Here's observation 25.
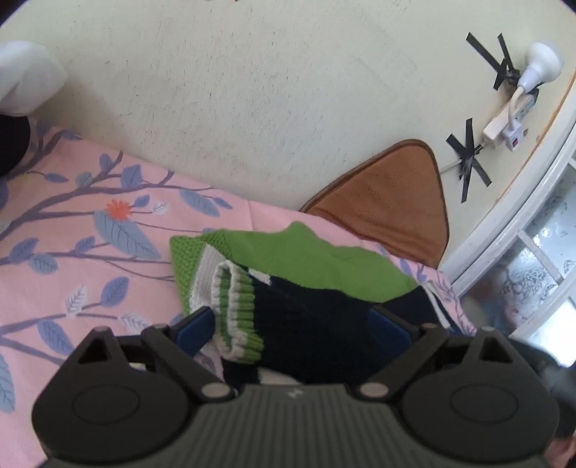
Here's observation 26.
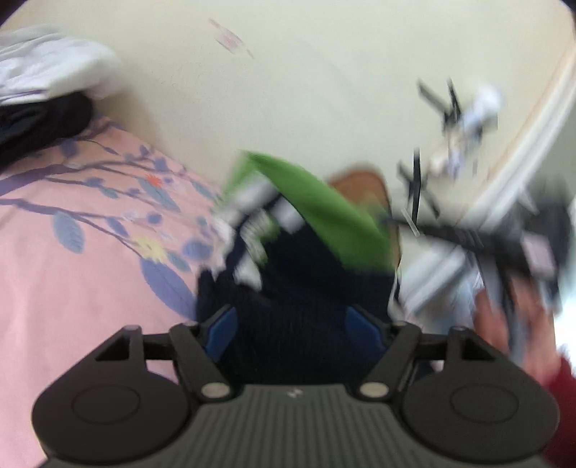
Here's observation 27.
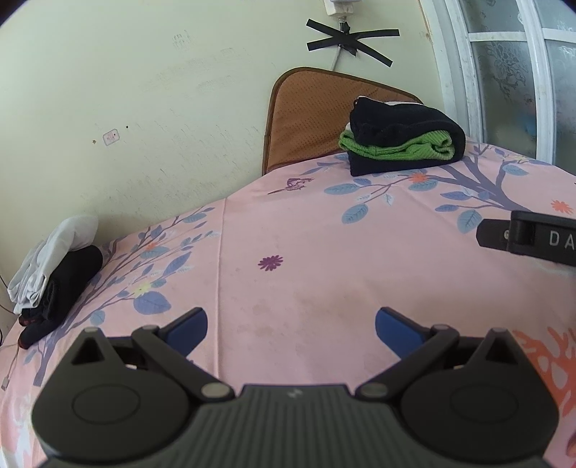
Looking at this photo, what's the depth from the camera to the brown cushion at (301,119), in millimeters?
467
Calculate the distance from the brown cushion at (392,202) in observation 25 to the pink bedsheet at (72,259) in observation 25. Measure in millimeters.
417
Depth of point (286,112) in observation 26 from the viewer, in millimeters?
396
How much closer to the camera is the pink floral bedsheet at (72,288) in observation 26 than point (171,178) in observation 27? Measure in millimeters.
338
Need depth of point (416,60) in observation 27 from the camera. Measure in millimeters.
465
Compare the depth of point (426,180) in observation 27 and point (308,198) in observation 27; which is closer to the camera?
point (426,180) in observation 27
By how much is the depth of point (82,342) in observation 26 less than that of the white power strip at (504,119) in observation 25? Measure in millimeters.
215
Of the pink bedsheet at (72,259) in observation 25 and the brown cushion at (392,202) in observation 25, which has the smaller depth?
pink bedsheet
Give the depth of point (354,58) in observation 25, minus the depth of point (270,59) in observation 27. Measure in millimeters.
-156
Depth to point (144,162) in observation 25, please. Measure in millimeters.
255
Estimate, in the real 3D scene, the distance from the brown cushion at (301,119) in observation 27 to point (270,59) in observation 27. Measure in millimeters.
135
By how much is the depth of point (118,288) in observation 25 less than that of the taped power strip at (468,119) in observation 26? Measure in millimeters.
289
